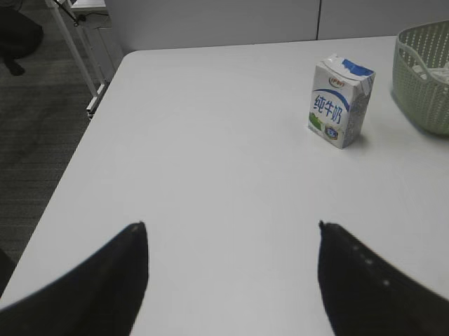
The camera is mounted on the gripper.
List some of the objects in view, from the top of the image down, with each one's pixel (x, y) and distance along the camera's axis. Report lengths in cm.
white milk carton: [342, 90]; 40.4 cm
green plastic basket: [423, 97]; 42.8 cm

